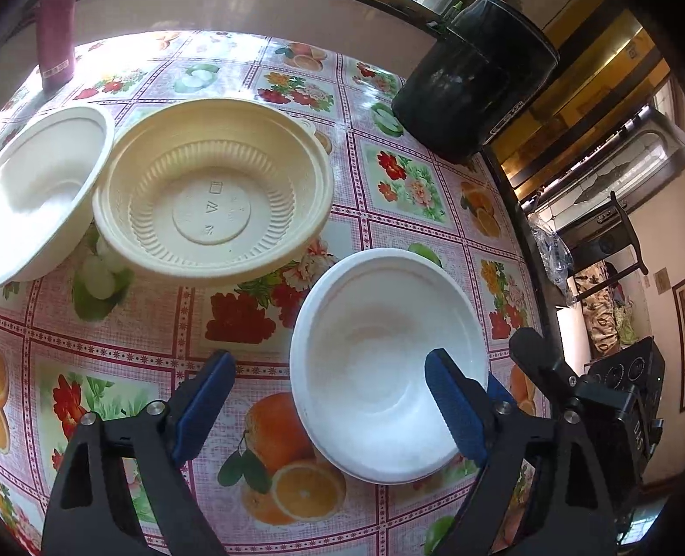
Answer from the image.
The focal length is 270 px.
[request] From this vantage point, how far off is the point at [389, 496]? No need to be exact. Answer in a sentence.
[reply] The depth of the point at [389, 496] is 137 mm.
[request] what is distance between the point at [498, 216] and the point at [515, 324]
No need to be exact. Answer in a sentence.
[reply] Going straight from the point at [498, 216] to the point at [515, 324] covers 163 mm.
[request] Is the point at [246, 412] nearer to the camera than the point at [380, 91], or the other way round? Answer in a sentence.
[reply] Out of the point at [380, 91] and the point at [246, 412], closest to the camera is the point at [246, 412].
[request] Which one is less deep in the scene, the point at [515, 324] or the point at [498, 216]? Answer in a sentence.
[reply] The point at [515, 324] and the point at [498, 216] differ in depth, and the closer of them is the point at [515, 324].
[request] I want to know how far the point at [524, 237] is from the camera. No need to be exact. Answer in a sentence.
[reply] The range from the camera to the point at [524, 237] is 345 mm.
